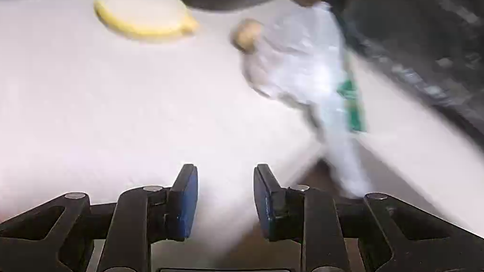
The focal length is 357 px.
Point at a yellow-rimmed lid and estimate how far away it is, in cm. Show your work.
Position in the image: (141, 10)
Opposite edges: (93, 7), (195, 19)
Apparent size = sqrt((195 - 93)**2 + (19 - 7)**2) = 103 px
Real size ~ 11.8 cm
Distance from the camera = focal length * real size / apparent size = 357 * 11.8 / 103 = 40.9 cm
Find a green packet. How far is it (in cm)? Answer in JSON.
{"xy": [353, 105], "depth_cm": 36.5}
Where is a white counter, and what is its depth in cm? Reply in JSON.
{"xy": [56, 97], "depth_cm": 27.3}
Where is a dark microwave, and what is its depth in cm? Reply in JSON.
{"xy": [474, 10], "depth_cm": 35.0}
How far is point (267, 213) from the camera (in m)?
0.106
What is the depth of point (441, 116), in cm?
44.4
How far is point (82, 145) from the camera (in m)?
0.247
